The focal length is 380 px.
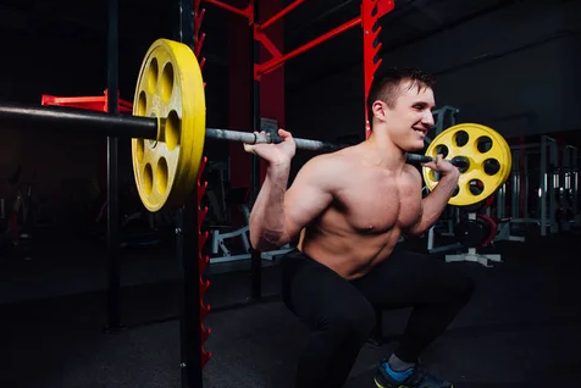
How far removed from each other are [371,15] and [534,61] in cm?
606

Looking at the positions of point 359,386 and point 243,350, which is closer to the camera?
point 359,386

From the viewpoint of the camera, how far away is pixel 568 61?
6018 millimetres

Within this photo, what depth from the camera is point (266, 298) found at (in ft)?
7.36

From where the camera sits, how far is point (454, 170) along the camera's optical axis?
1.40 meters

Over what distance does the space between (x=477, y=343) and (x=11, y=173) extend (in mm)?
8518

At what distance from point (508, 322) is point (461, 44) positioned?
6488mm

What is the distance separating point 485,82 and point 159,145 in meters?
7.22

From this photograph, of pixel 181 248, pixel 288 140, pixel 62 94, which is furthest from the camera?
pixel 62 94

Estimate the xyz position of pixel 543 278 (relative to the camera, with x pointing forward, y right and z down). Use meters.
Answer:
(2.86, 1.80, 0.61)

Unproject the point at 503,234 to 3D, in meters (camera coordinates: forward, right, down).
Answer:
(5.29, 2.80, 0.55)

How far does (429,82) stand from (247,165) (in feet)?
12.8

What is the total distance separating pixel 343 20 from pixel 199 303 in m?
7.04

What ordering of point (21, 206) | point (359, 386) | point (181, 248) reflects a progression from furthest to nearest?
point (21, 206) > point (359, 386) > point (181, 248)

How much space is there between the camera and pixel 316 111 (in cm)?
988

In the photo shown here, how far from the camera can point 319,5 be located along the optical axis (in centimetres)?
671

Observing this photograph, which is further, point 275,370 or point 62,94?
point 62,94

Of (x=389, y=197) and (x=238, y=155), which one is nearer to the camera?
(x=389, y=197)

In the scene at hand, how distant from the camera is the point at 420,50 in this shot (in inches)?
304

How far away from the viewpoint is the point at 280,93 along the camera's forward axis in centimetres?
494

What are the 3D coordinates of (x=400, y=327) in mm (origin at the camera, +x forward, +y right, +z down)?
(1829, 518, 633)

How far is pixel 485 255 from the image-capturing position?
11.8 feet

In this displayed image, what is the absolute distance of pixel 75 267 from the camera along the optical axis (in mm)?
3199
